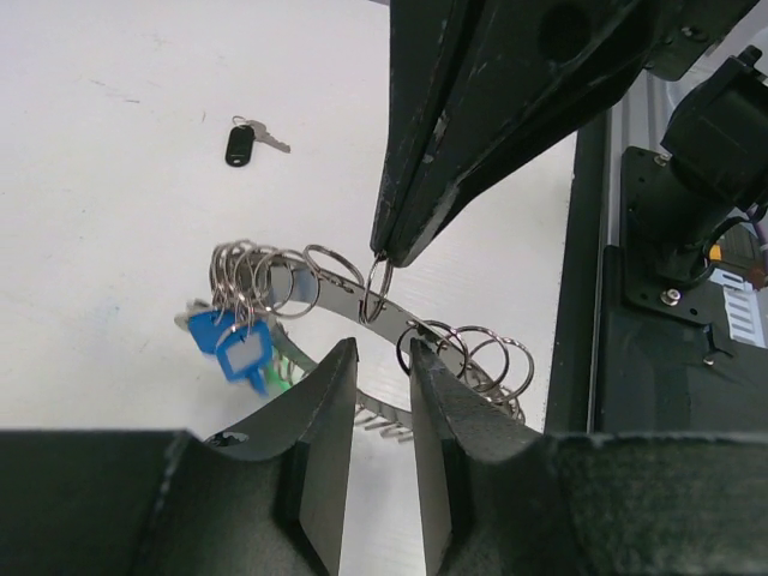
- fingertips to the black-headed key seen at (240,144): 12.9 inches
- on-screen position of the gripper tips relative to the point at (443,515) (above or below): above
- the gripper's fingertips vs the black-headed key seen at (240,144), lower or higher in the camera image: lower
